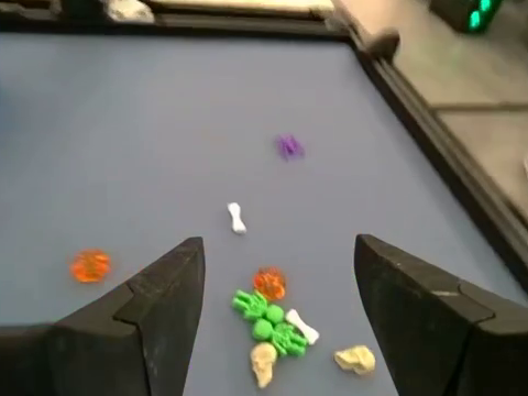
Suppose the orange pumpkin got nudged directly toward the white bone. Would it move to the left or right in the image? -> Right.
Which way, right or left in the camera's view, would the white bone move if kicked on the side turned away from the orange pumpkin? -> Left.
